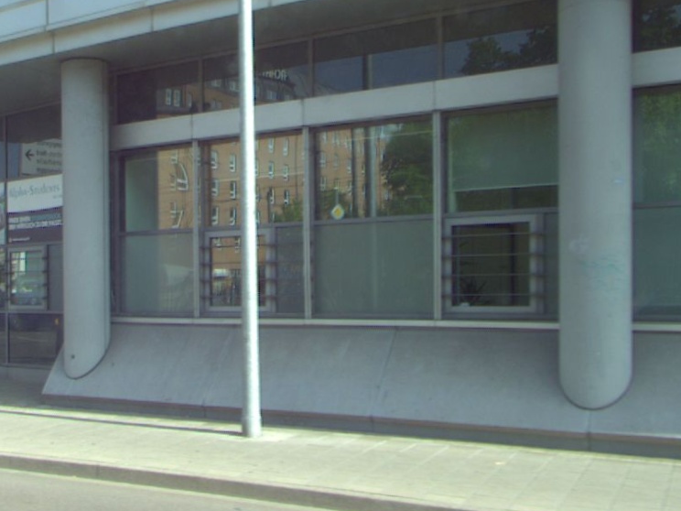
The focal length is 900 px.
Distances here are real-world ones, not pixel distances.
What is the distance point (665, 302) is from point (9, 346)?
9.59 meters

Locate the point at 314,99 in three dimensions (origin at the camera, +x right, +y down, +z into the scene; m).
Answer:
(-0.35, -1.74, 10.66)

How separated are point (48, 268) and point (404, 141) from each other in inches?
226

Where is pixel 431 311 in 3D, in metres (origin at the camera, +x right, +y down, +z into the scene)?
(0.93, 0.59, 10.13)

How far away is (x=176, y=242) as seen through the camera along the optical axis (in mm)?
11461

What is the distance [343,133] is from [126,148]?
9.48 feet

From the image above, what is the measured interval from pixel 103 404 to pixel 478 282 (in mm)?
6378

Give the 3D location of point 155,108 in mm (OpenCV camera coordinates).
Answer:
(-2437, -1867, 11661)

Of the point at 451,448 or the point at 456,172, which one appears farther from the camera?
the point at 456,172

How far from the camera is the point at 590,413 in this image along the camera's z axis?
28.5ft

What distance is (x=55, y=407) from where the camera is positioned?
1084cm

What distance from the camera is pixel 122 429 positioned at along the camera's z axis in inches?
367

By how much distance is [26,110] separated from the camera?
13.8 m

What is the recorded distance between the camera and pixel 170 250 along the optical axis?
452 inches

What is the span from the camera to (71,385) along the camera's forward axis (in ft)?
36.0

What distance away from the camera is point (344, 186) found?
47.8 ft

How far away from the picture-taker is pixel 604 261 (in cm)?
872

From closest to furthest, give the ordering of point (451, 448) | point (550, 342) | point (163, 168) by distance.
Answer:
1. point (451, 448)
2. point (550, 342)
3. point (163, 168)

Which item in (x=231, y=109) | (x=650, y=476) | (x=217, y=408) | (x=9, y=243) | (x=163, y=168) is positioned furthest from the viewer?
(x=9, y=243)

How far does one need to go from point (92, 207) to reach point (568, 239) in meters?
5.63

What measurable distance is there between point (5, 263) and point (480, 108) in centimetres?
812

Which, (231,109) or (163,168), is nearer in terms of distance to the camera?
(231,109)

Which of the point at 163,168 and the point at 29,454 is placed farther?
the point at 163,168
